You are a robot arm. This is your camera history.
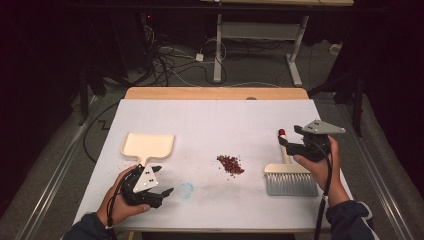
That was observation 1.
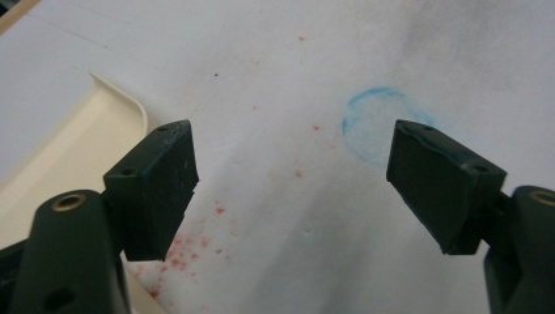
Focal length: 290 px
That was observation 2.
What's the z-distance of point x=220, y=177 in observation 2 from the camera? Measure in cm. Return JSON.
{"answer_cm": 16.1}
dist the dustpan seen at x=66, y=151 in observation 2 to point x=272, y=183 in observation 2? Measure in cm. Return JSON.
{"answer_cm": 15.3}
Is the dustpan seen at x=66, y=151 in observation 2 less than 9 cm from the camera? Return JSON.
{"answer": false}
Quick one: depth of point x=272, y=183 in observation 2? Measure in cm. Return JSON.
{"answer_cm": 15.2}
